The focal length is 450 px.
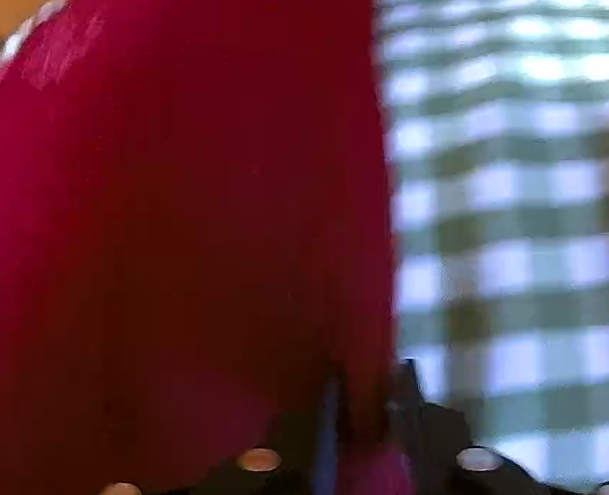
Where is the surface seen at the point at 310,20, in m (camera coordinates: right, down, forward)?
(0.000, -0.105, 0.191)

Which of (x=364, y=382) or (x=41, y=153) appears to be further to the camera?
(x=41, y=153)

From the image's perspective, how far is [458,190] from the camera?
0.139 meters

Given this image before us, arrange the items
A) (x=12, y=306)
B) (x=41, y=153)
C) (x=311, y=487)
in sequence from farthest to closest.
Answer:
1. (x=41, y=153)
2. (x=12, y=306)
3. (x=311, y=487)

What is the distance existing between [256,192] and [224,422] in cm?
7.5

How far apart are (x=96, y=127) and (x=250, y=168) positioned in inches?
4.65

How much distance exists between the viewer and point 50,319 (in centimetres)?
17.0

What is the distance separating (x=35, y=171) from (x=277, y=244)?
0.183m

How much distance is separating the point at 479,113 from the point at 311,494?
0.445 feet

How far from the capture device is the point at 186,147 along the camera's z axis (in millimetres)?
178

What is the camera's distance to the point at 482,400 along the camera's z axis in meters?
0.110

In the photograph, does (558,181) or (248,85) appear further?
(248,85)

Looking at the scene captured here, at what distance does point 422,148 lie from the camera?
15.1 cm

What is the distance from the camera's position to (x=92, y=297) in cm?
16.4

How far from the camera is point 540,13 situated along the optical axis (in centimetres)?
16.5

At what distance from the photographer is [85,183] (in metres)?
0.200

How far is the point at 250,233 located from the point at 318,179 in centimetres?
2.8

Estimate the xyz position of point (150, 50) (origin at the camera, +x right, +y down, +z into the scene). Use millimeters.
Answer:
(-92, -112, 234)

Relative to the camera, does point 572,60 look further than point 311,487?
Yes

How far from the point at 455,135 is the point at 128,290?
12.9cm

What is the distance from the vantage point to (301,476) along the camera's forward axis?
0.236 feet

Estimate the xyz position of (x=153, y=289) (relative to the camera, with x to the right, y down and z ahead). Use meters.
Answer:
(-0.053, 0.014, 0.153)

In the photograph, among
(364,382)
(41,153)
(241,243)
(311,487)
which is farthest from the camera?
(41,153)
